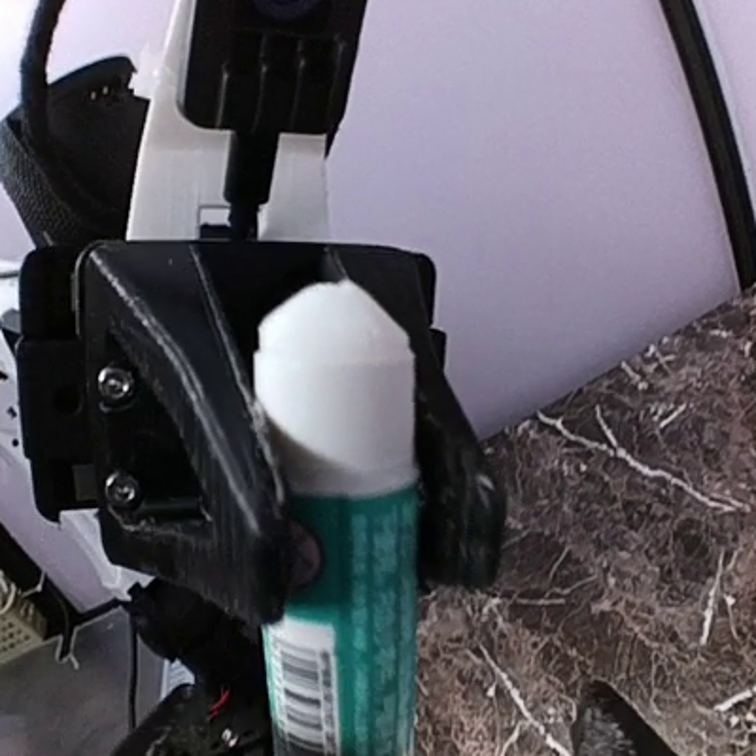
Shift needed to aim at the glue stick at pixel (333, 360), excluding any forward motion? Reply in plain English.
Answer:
To aim the arm at the glue stick at pixel (333, 360), jog it 7 mm left and 57 mm up.
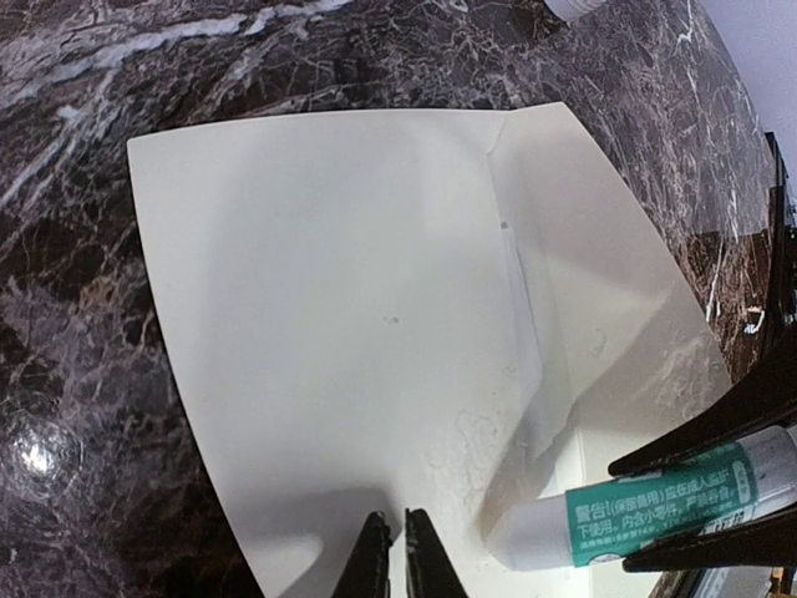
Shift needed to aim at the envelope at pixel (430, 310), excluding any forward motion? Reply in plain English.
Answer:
To aim the arm at the envelope at pixel (430, 310), jog it 8 mm right and 42 mm up.
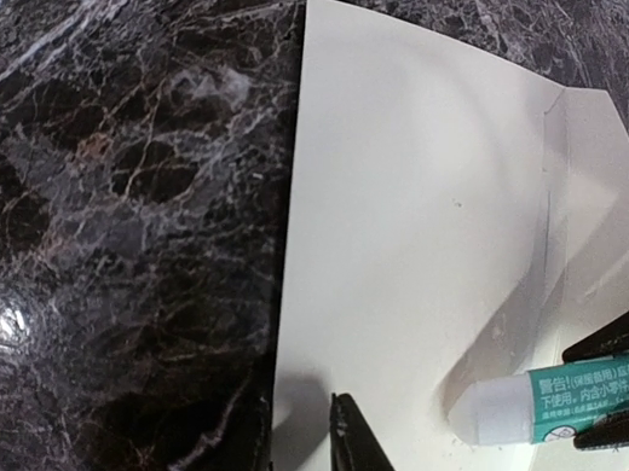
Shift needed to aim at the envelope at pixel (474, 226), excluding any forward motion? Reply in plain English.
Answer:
To aim the arm at the envelope at pixel (474, 226), jog it 52 mm right and 30 mm up.
